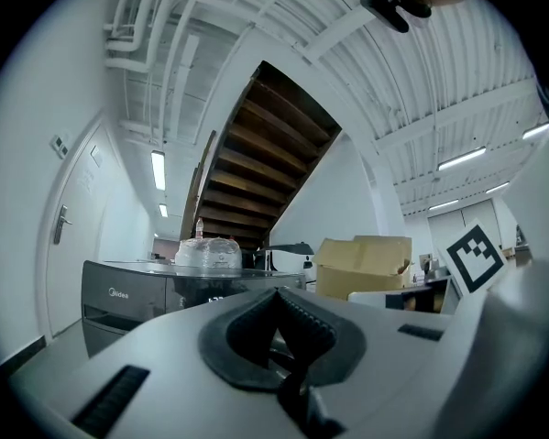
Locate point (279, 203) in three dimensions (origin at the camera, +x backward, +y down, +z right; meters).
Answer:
(-2.107, -0.240, 0.084)

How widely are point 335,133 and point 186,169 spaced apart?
2.531 meters

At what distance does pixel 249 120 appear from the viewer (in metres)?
1.215

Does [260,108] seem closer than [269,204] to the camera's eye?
Yes

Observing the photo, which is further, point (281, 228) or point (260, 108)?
point (281, 228)

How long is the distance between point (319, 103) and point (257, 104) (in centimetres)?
62.6

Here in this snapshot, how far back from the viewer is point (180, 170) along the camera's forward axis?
2.260 metres

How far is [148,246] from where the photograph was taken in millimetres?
3365

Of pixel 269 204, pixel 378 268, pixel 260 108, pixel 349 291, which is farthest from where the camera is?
pixel 269 204

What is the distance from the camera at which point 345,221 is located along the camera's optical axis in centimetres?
146.6

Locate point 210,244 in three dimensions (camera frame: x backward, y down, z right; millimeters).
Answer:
(-1076, 205, -532)

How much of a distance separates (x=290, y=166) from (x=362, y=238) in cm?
122.9

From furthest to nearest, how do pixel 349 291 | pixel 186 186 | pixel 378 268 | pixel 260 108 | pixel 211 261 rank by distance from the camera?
pixel 186 186 → pixel 260 108 → pixel 211 261 → pixel 349 291 → pixel 378 268

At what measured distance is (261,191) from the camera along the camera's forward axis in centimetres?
182.6

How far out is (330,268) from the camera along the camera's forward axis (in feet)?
2.614

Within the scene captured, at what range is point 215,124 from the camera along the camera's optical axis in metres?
1.335

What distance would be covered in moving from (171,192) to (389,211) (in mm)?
4466

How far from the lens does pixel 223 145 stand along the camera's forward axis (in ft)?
4.346

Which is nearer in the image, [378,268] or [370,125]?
[378,268]

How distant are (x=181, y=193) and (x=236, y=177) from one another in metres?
2.329

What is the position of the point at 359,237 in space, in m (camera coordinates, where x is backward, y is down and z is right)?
(-1.272, 0.185, 0.866)

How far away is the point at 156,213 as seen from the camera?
369.3cm

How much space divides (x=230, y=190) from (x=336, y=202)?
1.342 metres
